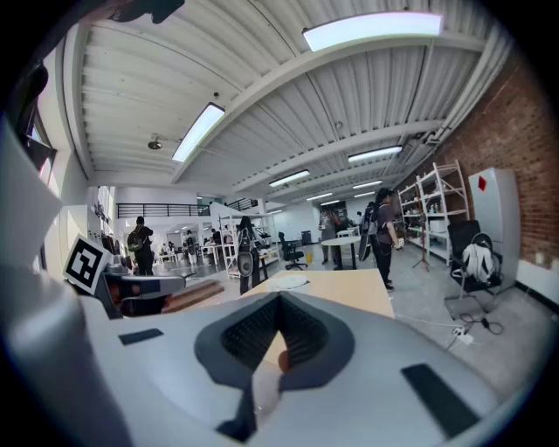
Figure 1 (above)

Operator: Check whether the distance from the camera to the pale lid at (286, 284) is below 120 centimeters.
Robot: yes
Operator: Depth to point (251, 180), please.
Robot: Approximately 362 centimeters.
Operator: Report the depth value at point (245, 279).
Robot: Maybe 243 centimeters.
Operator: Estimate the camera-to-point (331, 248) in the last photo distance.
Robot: Around 352 centimeters.
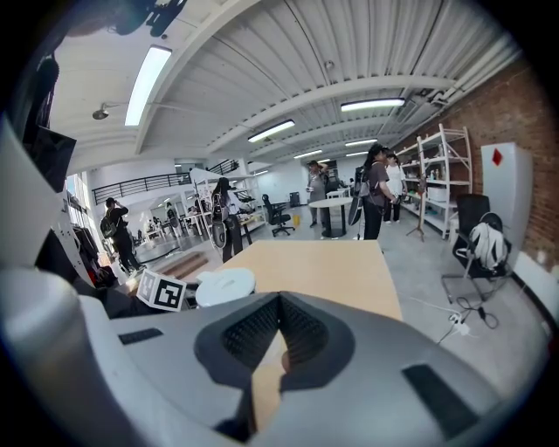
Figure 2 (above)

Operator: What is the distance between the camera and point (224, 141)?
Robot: Looks like 283 centimeters.
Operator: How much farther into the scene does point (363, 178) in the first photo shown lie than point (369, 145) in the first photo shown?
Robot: It's 216 centimeters deeper.
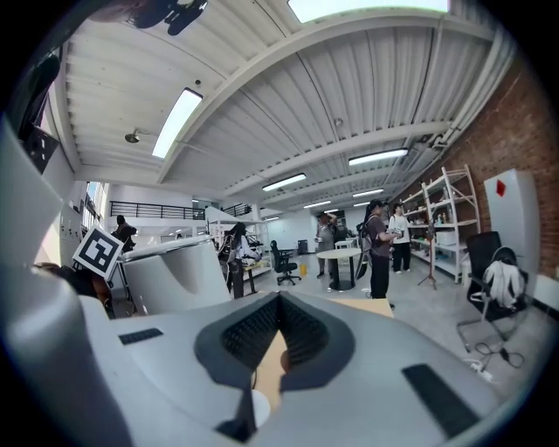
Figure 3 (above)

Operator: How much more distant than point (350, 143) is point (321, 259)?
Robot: Approximately 124 centimeters.
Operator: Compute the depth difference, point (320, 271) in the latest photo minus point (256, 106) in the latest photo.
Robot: I'd say 200 centimeters.
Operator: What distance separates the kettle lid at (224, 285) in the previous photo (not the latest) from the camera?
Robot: It's about 26 centimeters away.
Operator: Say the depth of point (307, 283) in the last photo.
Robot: 302 centimeters, roughly.
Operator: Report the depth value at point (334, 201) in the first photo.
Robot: The depth is 531 centimeters.
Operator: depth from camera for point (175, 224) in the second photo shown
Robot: The depth is 465 centimeters.
